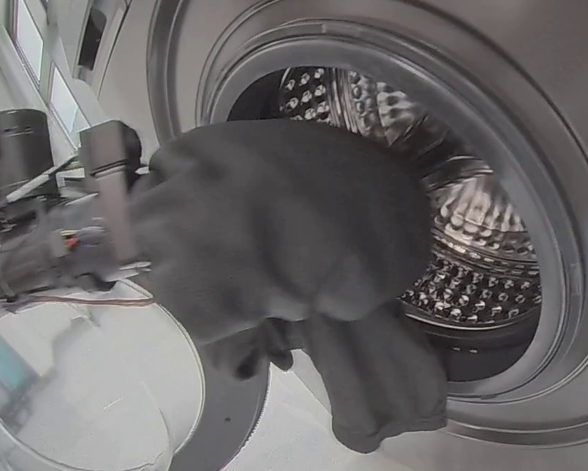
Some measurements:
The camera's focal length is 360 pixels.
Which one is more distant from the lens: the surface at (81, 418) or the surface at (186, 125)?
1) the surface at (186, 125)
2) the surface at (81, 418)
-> 2) the surface at (81, 418)
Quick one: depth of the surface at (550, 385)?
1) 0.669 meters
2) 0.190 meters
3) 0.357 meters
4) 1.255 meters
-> 2) 0.190 meters
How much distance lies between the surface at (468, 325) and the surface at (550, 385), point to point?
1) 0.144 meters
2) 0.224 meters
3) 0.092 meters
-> 1) 0.144 meters
